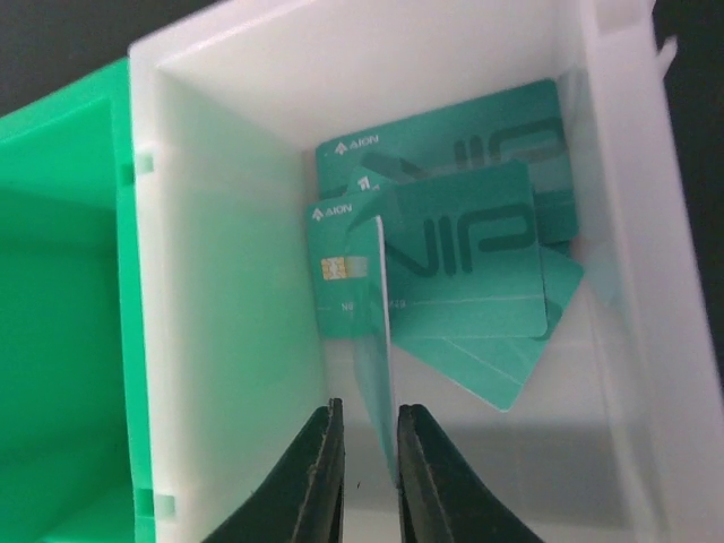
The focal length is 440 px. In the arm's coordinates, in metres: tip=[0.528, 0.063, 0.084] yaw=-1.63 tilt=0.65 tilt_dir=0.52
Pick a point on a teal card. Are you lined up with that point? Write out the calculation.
Teal card: pixel (493, 367)
Going straight down, the gripper lands at: (443, 380)
Gap right in the picture ≈ 0.019 m
Gap up in the picture ≈ 0.006 m
Picture right, in the arm's axes = (cos(yaw), sin(yaw)) = (cos(-1.63), sin(-1.63)) = (-0.059, -0.998)
Picture up, in the arm's axes = (-sin(yaw), cos(yaw)) = (0.998, -0.059)
Move = gap right × picture right + gap up × picture up = 0.019 × (-0.059, -0.998) + 0.006 × (0.998, -0.059) = (0.005, -0.019) m
Goal = tip + move = (0.528, 0.063) + (0.005, -0.019) = (0.533, 0.044) m
Length of the move = √(0.005² + (-0.019)²) = 0.01965 m
Lined up (within 0.02 m)? 0.01965 < 0.02, so yes
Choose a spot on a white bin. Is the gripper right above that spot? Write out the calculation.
White bin: pixel (606, 451)
Going straight down, the gripper lands at: (443, 380)
Gap right in the picture ≈ 0.051 m
Gap up in the picture ≈ -0.018 m
Picture right, in the arm's axes = (cos(yaw), sin(yaw)) = (cos(-1.63), sin(-1.63)) = (-0.059, -0.998)
Picture up, in the arm's axes = (-sin(yaw), cos(yaw)) = (0.998, -0.059)
Move = gap right × picture right + gap up × picture up = 0.051 × (-0.059, -0.998) + (-0.018) × (0.998, -0.059) = (-0.021, -0.050) m
Goal = tip + move = (0.528, 0.063) + (-0.021, -0.050) = (0.507, 0.013) m
Length of the move = √((-0.021)² + (-0.050)²) = 0.054 m
Lined up (within 0.02 m)? 0.054 ≥ 0.02, so no
